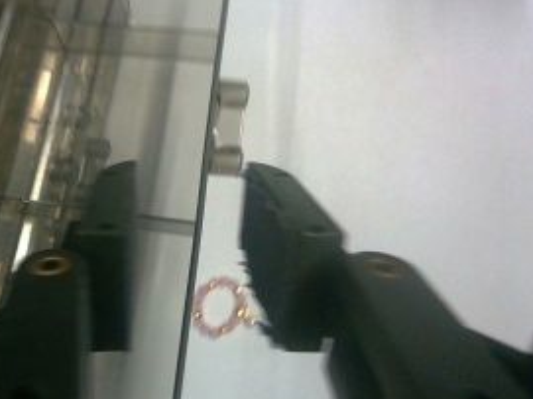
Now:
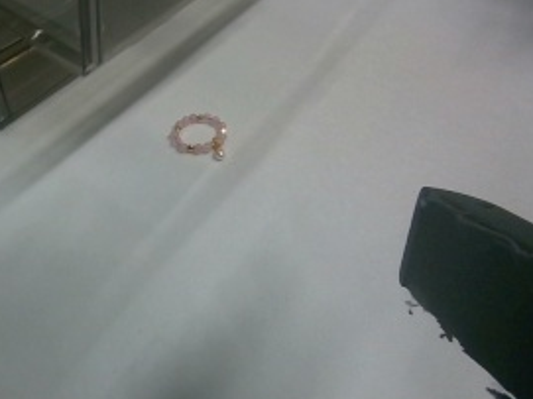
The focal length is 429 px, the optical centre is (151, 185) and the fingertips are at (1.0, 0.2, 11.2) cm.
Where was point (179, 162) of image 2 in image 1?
[220, 347]
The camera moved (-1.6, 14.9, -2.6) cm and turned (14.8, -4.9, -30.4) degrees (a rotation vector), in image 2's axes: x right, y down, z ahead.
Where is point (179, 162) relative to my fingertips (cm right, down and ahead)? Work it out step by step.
Match in image 1: (220, 347)
Lens distortion: small
Corrected for the turn = (220, 347) rotated by (-14.8, 4.9, 30.4) degrees = (131, 514)
Disparity in y = 514 − 162 = 352 px
Pixels from centre = 514 − 185 = 329 px
Depth = (focal length × move down − pixels from centre × move ahead) ÷ disparity = (429 × 14.9 − 329 × (-2.6)) ÷ 352 = (6392.1 − (-855.4)) ÷ 352 = 7247.5 ÷ 352 = 20.6 cm
Right of the camera = (x − centre x) × depth ÷ focal length = (179 − 151) × 20.6 ÷ 429 = 1.3 cm
Down from the camera = (y − centre y) × depth ÷ focal length = (162 − 185) × 20.6 ÷ 429 = -1.1 cm
Offset = (right, down, depth) − fingertips = (1.3, -1.1, 20.6) − (1.0, 0.2, 11.2) = (0.3, -1.3, 9.4) cm
If I closed now, would that point be between the fingertips? no
